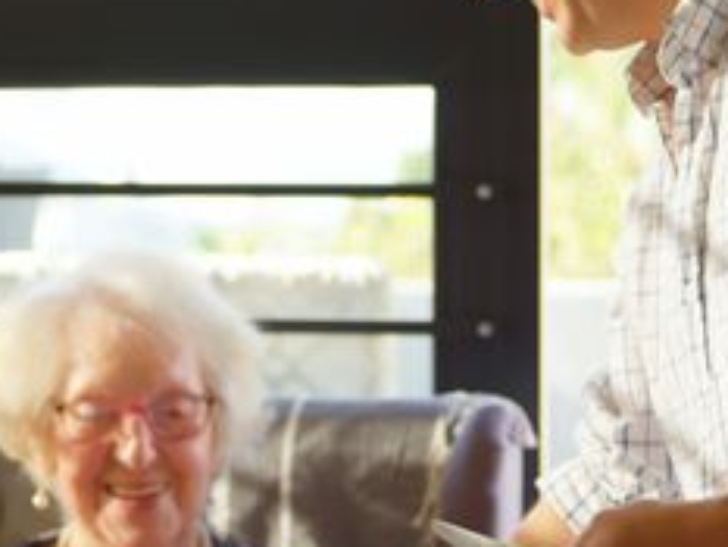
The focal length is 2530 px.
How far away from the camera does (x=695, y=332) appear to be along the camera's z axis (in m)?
1.55

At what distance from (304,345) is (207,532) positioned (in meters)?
0.54

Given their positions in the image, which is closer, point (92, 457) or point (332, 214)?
point (92, 457)

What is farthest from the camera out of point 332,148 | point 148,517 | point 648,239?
point 332,148

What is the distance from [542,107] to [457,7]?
17 centimetres

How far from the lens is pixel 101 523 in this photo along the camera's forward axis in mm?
2809

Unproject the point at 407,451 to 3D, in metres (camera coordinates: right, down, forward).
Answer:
(0.05, 0.21, 2.93)

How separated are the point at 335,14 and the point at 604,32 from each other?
5.44ft

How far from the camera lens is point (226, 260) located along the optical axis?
3346 millimetres

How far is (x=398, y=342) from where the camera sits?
3325mm

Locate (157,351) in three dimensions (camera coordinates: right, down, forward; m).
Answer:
(-0.23, 0.09, 2.84)

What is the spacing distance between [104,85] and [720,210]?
6.41 ft

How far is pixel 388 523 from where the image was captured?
292 cm

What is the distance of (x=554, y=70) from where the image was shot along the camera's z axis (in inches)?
130

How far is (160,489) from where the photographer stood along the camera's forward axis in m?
2.81

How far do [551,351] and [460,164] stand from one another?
277mm

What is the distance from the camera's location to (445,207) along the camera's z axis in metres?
3.26

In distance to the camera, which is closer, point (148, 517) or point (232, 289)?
point (148, 517)

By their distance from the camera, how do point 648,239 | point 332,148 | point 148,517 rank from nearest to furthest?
1. point 648,239
2. point 148,517
3. point 332,148

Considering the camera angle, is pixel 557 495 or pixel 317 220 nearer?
pixel 557 495

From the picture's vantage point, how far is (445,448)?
2.92 m

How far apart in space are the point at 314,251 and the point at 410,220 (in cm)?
14

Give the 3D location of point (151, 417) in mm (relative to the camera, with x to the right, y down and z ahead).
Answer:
(-237, 160, 2826)
